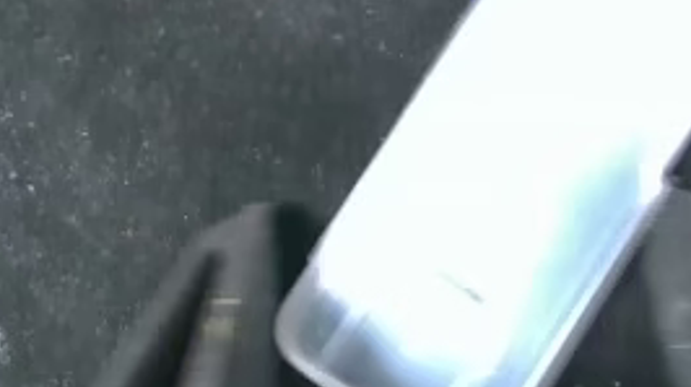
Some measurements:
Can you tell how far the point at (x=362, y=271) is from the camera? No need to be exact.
10 centimeters

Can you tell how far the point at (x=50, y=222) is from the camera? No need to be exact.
13 centimeters

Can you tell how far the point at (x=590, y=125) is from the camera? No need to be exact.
10 centimeters

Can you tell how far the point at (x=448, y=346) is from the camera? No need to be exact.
10 centimeters

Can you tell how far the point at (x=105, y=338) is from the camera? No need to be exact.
13 centimeters

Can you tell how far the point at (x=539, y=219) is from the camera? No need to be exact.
10 centimeters

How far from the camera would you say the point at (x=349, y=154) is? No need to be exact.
13 centimeters

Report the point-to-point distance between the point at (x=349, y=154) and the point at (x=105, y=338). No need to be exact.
5 centimeters

